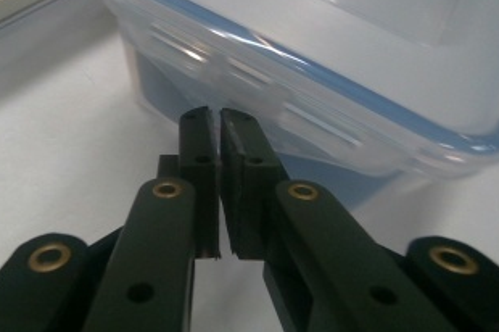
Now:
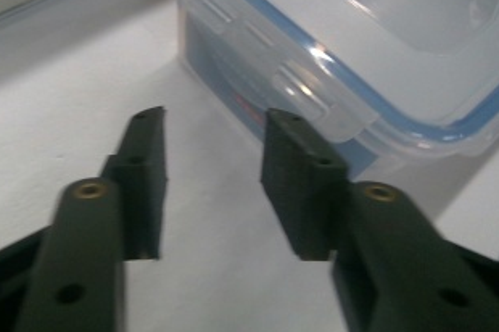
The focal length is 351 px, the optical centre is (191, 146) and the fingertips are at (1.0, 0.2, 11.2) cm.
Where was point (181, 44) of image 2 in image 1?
[135, 84]
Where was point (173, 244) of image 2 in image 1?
out of view
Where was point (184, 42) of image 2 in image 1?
[139, 82]
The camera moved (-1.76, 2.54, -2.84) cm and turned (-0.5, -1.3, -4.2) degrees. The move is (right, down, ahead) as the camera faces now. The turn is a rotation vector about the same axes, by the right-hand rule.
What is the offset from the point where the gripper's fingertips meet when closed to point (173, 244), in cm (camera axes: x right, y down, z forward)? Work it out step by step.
Match in image 1: out of view, so can't triangulate
Estimated depth: about 13.7 cm
Right of the camera = (x - centre x) * depth / focal length = (173 - 191) * 13.7 / 351 = -0.7 cm
Down from the camera = (y - centre y) * depth / focal length = (244 - 146) * 13.7 / 351 = 3.8 cm
Offset = (right, down, depth) - fingertips = (-0.7, 3.8, 13.7) - (1.0, 0.2, 11.2) = (-1.7, 3.6, 2.5) cm
Between the fingers? no
